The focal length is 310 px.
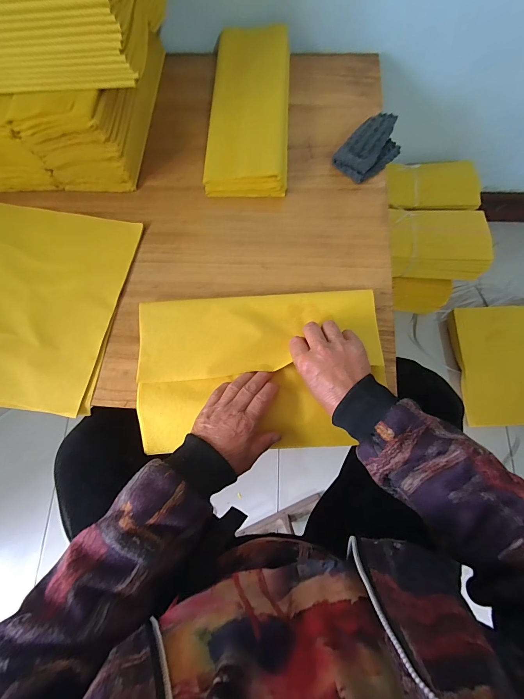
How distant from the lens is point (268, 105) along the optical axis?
18.95 inches

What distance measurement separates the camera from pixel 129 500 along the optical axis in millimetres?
293

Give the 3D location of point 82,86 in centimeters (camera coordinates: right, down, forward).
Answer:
(-22.9, -33.7, 39.5)

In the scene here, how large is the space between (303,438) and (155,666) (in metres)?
0.24

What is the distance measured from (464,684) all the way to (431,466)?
14.9 cm

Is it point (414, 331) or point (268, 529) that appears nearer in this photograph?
point (268, 529)

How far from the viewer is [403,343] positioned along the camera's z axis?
0.90 m

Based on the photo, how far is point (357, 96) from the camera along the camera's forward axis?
53.1cm

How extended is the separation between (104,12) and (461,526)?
2.057 ft

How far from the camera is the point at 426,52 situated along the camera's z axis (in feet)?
2.21

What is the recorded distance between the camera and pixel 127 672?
19.4 centimetres

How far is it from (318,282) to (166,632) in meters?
0.40

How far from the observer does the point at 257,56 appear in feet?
1.67

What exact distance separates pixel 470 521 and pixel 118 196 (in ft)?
2.04

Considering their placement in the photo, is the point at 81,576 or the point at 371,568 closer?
the point at 371,568

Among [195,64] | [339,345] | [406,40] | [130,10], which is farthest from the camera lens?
[406,40]

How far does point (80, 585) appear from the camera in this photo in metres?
0.25

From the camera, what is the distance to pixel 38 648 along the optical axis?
0.22m

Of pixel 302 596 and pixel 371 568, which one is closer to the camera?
pixel 371 568

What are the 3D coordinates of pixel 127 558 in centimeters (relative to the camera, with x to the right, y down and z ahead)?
(-11.6, 18.0, 26.6)

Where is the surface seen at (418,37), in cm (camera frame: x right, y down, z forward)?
(33.6, -66.9, 66.3)

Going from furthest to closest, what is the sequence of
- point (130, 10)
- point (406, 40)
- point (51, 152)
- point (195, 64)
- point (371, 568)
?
point (406, 40) → point (195, 64) → point (51, 152) → point (130, 10) → point (371, 568)

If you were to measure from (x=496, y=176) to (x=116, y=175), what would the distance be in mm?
922
